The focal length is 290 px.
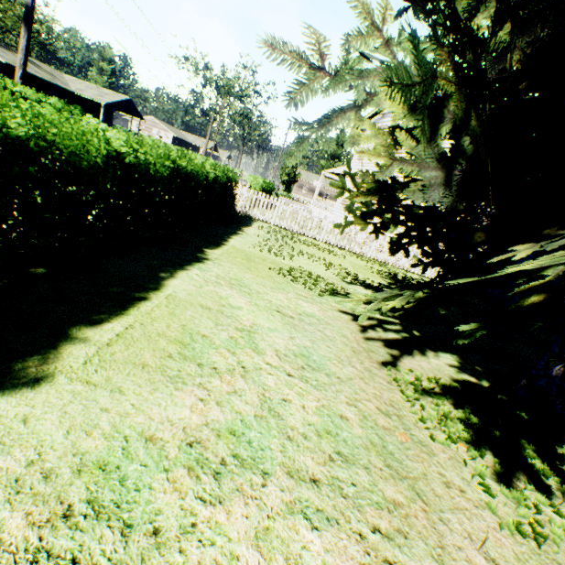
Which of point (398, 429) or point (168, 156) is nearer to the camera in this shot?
point (398, 429)

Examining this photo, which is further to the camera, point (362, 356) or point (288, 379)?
point (362, 356)

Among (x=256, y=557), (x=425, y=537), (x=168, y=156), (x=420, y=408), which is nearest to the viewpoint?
(x=256, y=557)

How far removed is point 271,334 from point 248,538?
2473 millimetres

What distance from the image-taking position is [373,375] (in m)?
3.90

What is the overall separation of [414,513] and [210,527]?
1.53m

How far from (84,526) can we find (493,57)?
178 inches

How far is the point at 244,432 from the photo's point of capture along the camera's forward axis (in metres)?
2.39

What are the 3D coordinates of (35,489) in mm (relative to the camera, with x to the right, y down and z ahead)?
(-1336, 1121, 1603)

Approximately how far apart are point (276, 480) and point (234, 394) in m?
0.86

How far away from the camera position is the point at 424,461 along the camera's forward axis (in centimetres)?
273

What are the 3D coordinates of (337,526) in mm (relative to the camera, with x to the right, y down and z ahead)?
(360, 1605, 1922)

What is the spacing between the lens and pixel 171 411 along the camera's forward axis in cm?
235

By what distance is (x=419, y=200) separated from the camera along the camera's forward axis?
3.81m

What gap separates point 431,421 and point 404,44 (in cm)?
438

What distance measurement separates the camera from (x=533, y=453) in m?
3.26

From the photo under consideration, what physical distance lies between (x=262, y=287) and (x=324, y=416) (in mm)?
3150

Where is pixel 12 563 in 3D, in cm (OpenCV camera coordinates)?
(-121, 126, 133)

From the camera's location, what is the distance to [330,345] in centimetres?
432

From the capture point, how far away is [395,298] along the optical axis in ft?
18.7

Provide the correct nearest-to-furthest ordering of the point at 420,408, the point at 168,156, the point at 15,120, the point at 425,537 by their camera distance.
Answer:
the point at 425,537 → the point at 15,120 → the point at 420,408 → the point at 168,156

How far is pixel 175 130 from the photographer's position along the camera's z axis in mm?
74806

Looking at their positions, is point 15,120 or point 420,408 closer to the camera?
point 15,120
